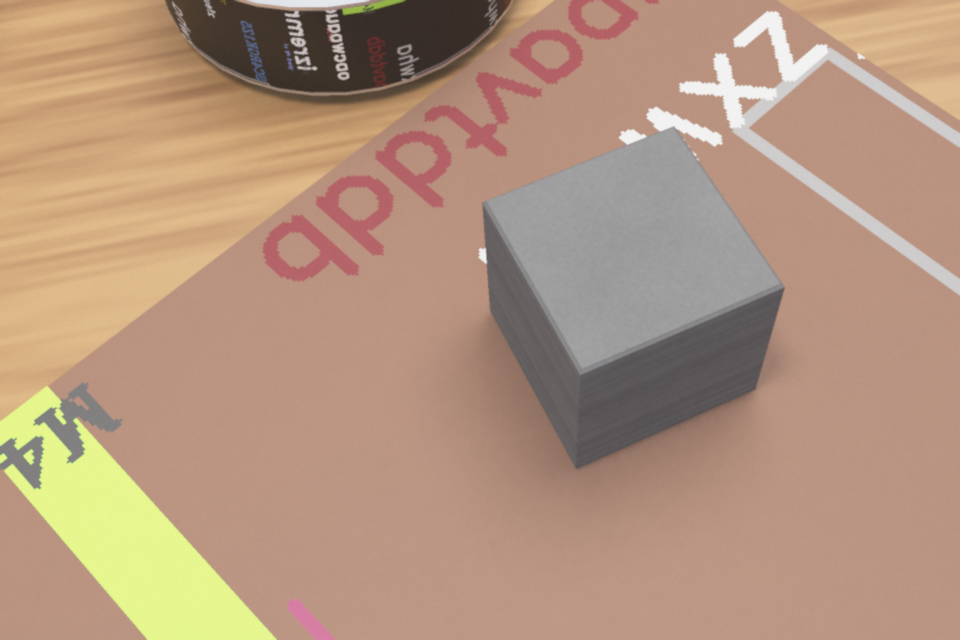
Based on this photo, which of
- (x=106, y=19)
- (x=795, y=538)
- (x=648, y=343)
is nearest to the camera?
(x=648, y=343)

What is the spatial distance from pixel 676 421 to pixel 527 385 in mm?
29

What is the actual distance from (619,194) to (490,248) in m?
0.026

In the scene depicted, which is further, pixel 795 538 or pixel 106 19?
pixel 106 19

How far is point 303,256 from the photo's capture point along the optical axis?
0.274 meters

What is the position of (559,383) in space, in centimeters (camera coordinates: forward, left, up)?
(23.2, -1.4, -1.1)

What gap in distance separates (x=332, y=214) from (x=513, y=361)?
0.169ft

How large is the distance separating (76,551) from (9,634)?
0.059 feet

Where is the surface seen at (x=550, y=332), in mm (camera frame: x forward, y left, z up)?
(223, -12, -2)

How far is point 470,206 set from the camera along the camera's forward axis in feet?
0.915

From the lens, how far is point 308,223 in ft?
0.913

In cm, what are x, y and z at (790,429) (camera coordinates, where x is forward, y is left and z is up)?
(25.0, -5.8, -2.0)

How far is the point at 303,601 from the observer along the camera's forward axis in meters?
0.237

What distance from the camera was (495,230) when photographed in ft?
0.762

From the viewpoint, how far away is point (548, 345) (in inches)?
9.00

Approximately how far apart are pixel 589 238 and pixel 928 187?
0.089 m

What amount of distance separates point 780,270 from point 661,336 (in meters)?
0.060

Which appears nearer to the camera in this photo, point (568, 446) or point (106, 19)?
point (568, 446)

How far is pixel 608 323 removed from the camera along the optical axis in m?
0.219

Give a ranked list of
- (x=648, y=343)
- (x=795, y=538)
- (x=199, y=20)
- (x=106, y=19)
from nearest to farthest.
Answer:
(x=648, y=343) → (x=795, y=538) → (x=199, y=20) → (x=106, y=19)

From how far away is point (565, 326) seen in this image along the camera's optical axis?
219mm

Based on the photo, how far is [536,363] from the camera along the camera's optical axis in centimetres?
24.3

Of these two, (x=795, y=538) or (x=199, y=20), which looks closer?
(x=795, y=538)
